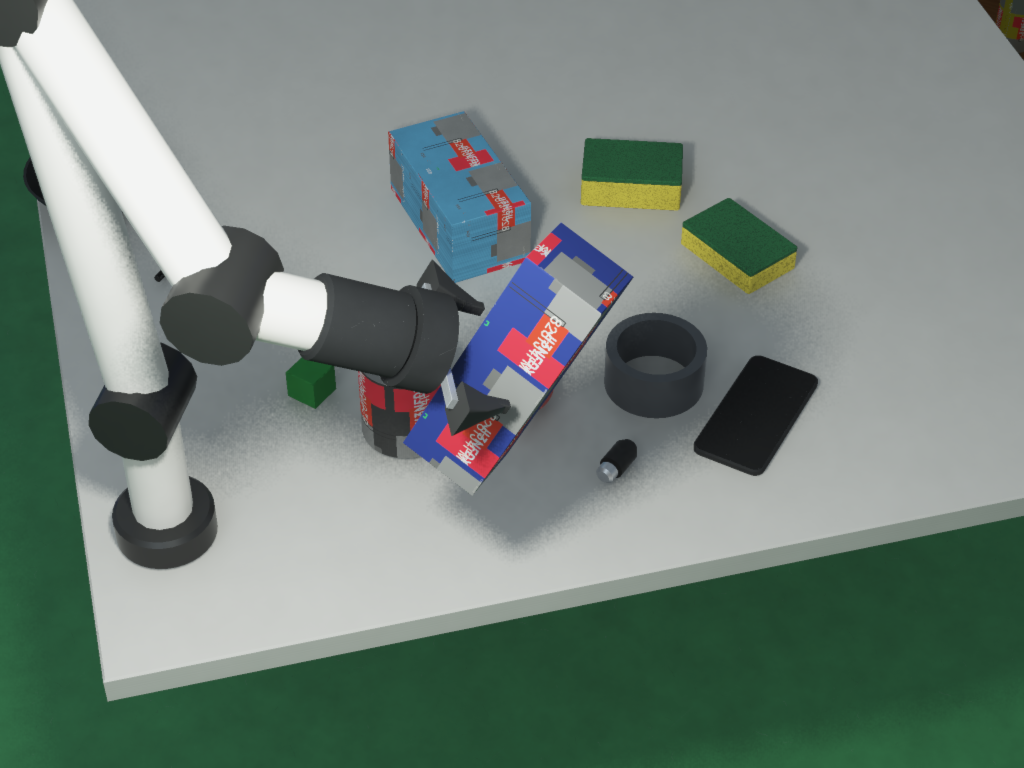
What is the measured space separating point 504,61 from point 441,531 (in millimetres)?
727

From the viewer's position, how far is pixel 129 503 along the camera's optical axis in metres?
1.732

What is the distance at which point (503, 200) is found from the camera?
1.969 meters

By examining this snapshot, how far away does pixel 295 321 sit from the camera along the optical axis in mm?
1406

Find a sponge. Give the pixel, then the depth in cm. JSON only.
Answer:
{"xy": [632, 174], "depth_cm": 206.1}

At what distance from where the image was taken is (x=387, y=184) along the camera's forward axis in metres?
2.111

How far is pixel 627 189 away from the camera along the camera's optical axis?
6.771 ft

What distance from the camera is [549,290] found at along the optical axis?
143.5 centimetres

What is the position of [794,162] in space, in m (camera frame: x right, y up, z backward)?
(0.310, 0.243, -2.141)

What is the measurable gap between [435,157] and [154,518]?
1.730 ft

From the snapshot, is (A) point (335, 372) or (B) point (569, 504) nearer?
(B) point (569, 504)

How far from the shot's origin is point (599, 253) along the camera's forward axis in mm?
1481

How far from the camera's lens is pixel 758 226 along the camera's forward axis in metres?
2.016

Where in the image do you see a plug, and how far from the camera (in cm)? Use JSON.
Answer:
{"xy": [617, 460], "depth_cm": 178.9}

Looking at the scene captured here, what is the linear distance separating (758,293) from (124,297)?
71.8 cm

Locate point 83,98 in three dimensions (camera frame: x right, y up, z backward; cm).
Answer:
(-29.6, 19.7, -134.9)

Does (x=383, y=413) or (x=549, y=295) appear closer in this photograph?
(x=549, y=295)

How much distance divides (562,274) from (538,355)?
0.221 ft

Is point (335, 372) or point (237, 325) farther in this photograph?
point (335, 372)
